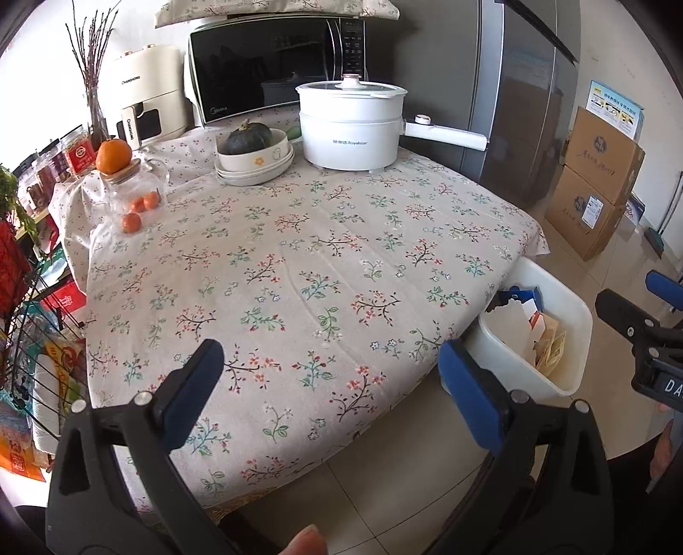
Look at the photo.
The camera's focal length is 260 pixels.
estimated depth of the spot at pixel (x=220, y=459) = 17 cm.
d(the spot at pixel (x=476, y=258), the spot at pixel (x=220, y=459)) = 40 cm.
the spot at pixel (x=469, y=190) depth (from camera) = 48 cm.
estimated depth of the spot at pixel (x=476, y=258) = 34 cm.
the spot at pixel (x=529, y=247) distance from lens = 40 cm.
the spot at pixel (x=331, y=205) depth = 44 cm.
